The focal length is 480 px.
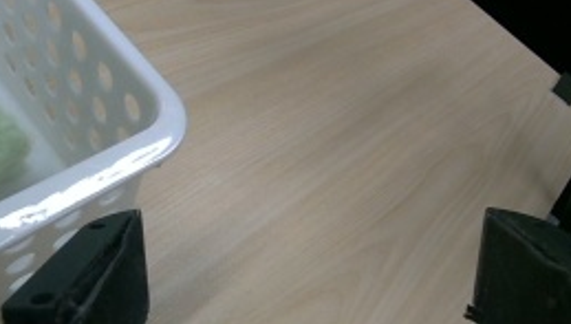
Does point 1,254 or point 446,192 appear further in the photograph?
point 446,192

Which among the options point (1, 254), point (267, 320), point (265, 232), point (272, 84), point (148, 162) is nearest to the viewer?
point (1, 254)

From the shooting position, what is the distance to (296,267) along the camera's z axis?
0.729 ft

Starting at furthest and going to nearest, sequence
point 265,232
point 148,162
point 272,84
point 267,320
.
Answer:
point 272,84 → point 265,232 → point 267,320 → point 148,162

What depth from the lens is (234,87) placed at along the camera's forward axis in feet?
0.920

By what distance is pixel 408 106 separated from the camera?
1.095 feet

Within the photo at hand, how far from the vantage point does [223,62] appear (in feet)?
0.949

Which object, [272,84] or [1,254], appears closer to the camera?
[1,254]

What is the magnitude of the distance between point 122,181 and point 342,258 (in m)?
0.141

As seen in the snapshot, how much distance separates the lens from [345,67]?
1.095 feet

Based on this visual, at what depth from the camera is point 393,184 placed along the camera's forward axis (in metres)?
0.283

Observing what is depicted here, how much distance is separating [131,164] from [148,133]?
0.012m

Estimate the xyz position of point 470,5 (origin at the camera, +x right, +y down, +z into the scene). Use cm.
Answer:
(17.4, -14.6, 46.6)

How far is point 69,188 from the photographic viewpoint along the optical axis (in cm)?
11.2

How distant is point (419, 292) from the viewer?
0.792 ft

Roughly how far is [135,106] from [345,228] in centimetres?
13.6

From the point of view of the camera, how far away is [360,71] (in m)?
0.337

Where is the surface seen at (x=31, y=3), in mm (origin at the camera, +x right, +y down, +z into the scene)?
(-89, -56, 171)

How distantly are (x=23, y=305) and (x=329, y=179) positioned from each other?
21.4cm

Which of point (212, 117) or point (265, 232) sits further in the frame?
point (212, 117)

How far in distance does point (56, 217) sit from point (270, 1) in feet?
0.893

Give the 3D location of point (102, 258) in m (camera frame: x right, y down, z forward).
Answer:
(-0.030, 0.016, 0.076)

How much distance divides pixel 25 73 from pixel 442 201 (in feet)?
0.752
